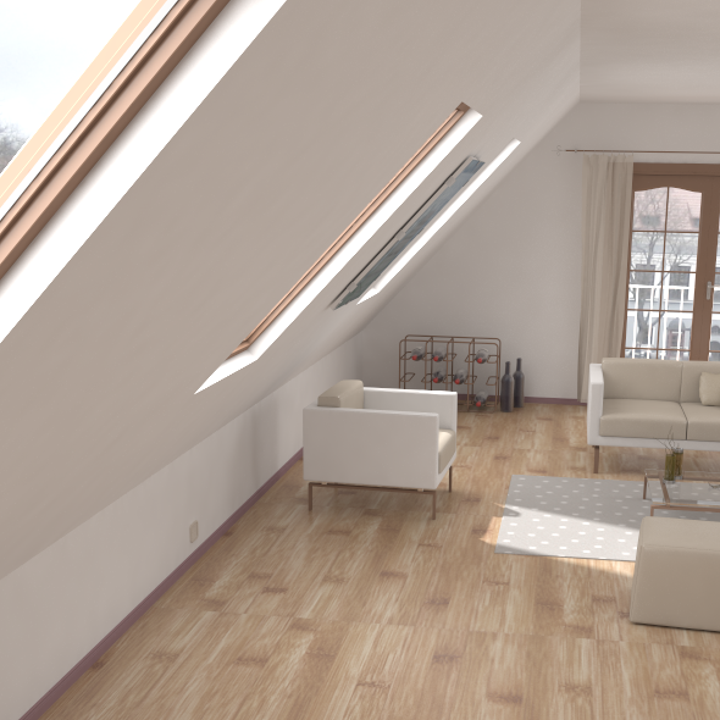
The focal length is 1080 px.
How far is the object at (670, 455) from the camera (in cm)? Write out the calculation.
Endpoints: (669, 430), (675, 481)
Actual size ≈ 30.9 cm
Size in the image = sqrt((675 - 669)^2 + (481 - 430)^2) = 51 px
Depth = focal length * actual size / size in the image = 1080 * 30.9 / 51 = 654.4 cm
